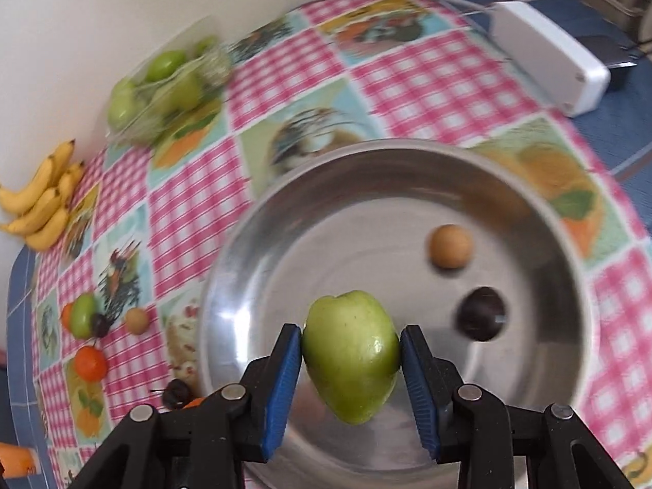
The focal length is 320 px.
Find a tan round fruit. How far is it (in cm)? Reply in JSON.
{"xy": [448, 242], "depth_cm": 17.2}
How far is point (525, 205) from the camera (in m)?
0.156
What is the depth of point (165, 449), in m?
0.061
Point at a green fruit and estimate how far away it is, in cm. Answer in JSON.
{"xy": [351, 354], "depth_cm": 10.8}
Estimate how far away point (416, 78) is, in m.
0.240
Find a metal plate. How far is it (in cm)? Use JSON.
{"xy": [348, 222], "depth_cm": 21.5}
